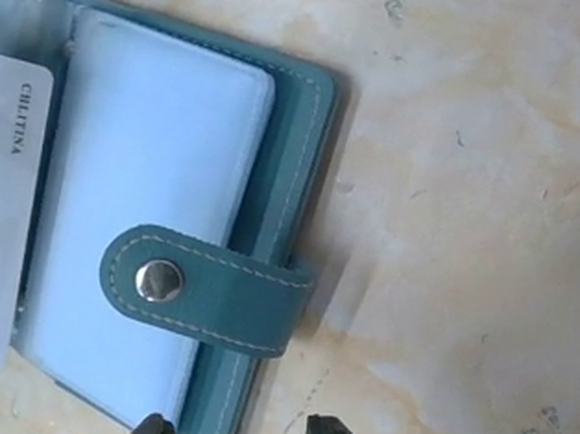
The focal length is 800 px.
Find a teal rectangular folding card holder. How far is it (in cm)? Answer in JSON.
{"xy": [163, 300], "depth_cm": 16.7}
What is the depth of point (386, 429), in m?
0.18
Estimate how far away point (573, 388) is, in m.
0.16
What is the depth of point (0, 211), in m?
0.21
